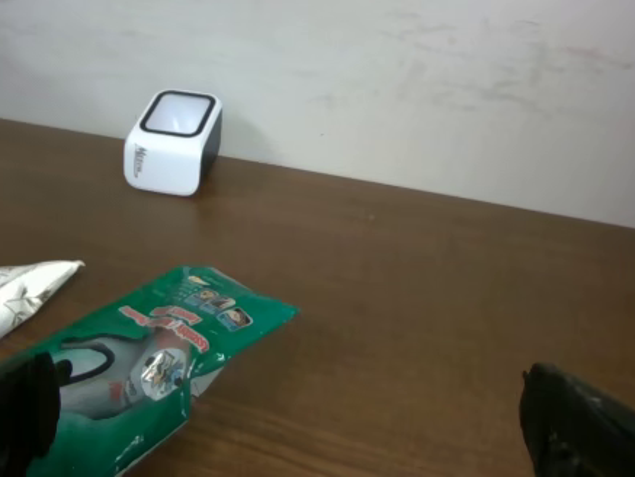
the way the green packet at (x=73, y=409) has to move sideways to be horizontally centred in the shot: right.
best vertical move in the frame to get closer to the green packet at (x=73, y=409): down
